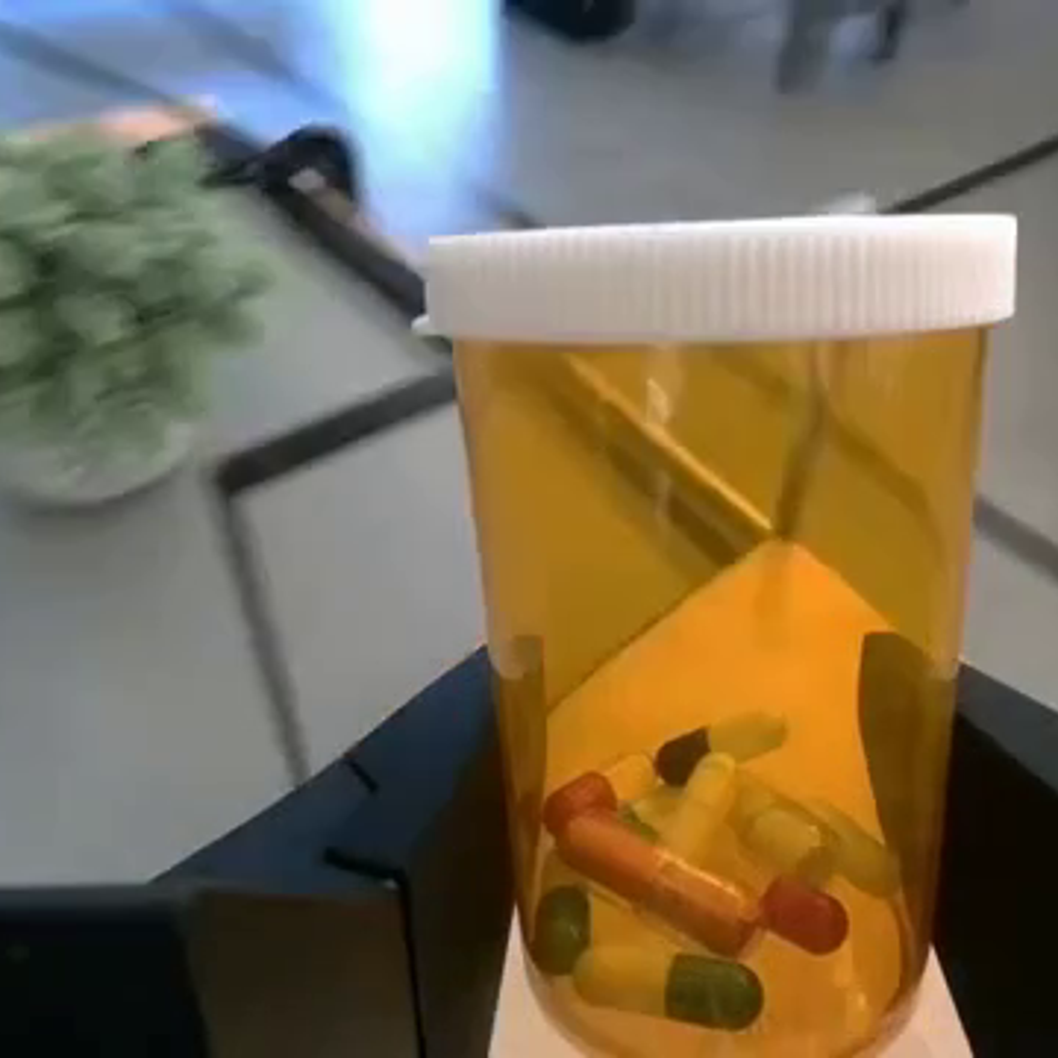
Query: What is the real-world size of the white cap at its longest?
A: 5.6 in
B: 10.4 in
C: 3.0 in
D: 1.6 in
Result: D
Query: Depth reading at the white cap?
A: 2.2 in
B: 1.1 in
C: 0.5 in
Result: A
